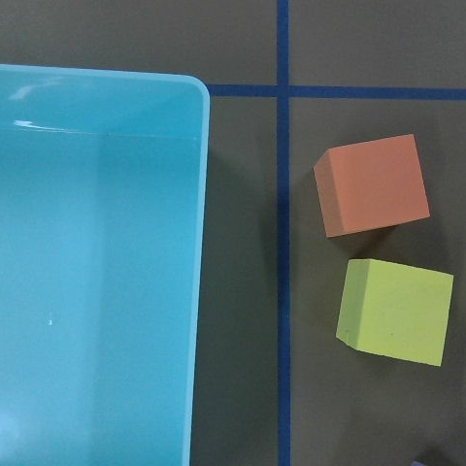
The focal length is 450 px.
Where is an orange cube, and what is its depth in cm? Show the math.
Location: (370, 182)
Edges: (318, 195), (421, 175)
Size in pixels = sqrt((421 - 318)**2 + (195 - 175)**2) = 105 px
Real size ~ 7.8 cm
Distance from the camera = focal length * real size / size in pixels = 450 * 7.8 / 105 = 33.4 cm
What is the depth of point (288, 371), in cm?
36.3
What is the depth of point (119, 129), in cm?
35.7
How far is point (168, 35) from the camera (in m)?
0.375
